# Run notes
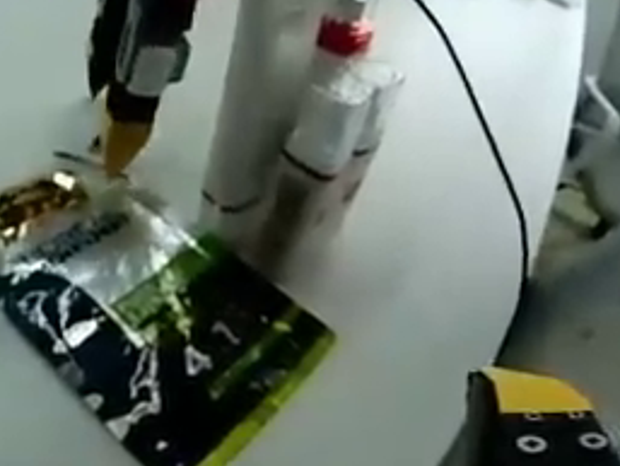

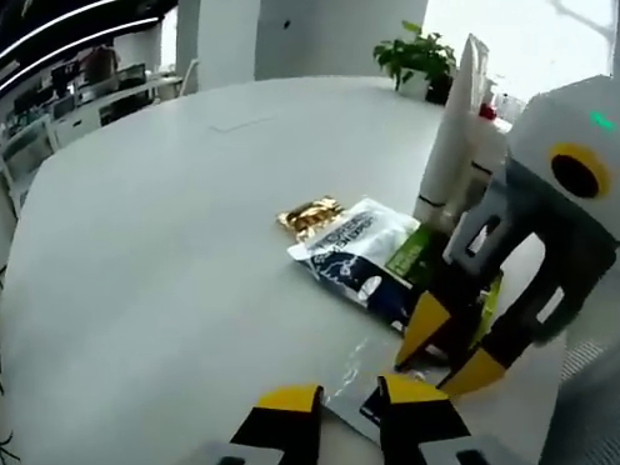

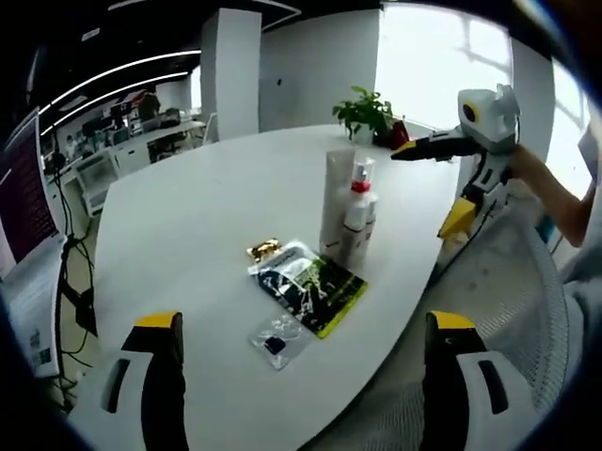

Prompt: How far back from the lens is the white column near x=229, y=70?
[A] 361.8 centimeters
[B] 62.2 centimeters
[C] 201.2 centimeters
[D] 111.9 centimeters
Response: C

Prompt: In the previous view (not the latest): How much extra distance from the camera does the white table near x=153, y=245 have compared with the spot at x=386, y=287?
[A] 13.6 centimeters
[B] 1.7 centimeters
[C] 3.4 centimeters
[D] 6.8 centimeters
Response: C

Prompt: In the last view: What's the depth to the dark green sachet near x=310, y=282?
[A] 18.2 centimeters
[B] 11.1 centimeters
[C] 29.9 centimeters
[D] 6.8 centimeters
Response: C

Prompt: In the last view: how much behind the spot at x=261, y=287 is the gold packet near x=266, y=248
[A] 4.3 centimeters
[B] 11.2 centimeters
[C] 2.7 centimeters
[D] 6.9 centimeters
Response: D

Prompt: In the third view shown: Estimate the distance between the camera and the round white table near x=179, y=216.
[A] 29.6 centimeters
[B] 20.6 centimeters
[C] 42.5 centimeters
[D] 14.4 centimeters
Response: C

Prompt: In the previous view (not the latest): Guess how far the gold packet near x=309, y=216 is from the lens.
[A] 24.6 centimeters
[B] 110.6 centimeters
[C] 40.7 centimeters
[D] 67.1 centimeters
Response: A

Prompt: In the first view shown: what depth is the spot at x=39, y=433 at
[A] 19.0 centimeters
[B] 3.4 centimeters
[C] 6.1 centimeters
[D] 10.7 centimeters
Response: A

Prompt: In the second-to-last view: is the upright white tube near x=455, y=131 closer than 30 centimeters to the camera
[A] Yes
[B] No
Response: A

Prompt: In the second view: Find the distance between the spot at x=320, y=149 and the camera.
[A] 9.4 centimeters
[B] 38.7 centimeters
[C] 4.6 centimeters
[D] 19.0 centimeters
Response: B

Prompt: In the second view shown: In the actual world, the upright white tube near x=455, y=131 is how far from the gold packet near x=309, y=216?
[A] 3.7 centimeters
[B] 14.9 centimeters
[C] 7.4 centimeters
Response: B

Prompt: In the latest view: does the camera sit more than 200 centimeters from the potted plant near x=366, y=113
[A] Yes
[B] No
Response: B

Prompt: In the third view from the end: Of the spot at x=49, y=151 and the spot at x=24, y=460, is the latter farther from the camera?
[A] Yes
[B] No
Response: B

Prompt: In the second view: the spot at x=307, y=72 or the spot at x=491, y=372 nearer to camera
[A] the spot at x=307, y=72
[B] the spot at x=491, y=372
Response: B

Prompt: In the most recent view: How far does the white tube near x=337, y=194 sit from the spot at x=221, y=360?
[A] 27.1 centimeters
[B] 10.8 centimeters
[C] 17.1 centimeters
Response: A

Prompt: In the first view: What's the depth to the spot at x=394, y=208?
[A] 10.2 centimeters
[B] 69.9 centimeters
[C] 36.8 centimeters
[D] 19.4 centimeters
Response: C

